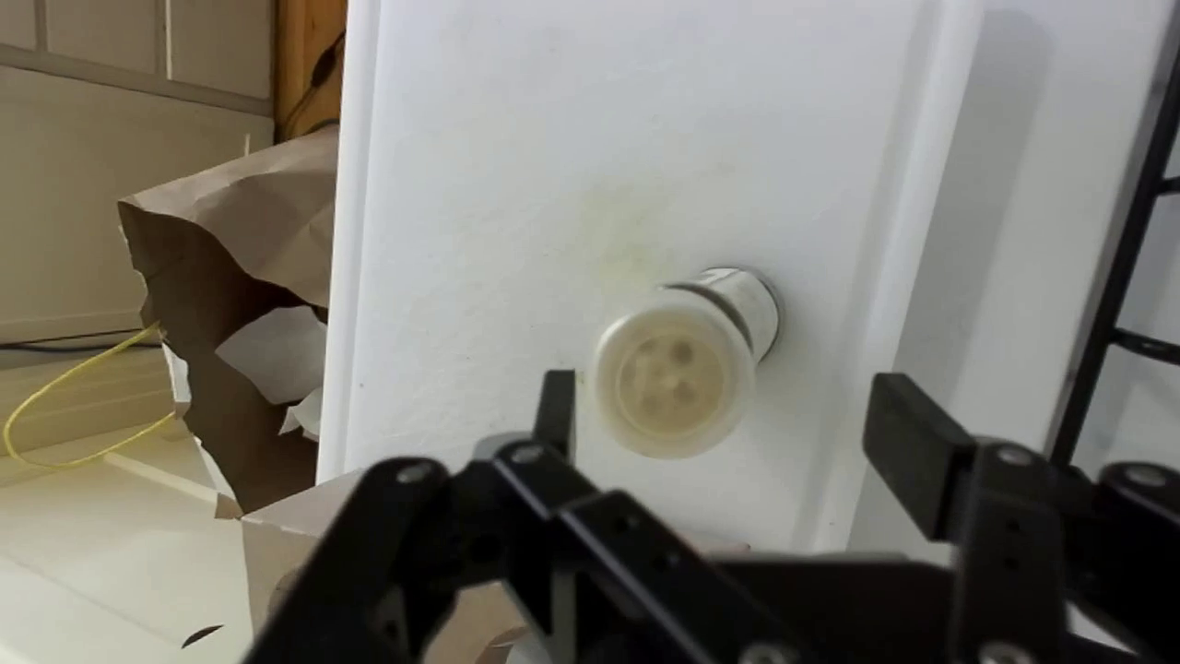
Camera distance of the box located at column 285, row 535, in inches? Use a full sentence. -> From the lens, the box located at column 285, row 535 is about 11.6 in away.
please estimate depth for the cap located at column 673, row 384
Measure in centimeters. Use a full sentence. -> The distance between the lens and the cap located at column 673, row 384 is 17.7 cm.
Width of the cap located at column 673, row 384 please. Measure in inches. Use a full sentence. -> The cap located at column 673, row 384 is approximately 1.7 in in width.
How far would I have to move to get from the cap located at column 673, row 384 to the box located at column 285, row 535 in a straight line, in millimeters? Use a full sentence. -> A straight line from the cap located at column 673, row 384 to the box located at column 285, row 535 would be 210 mm long.
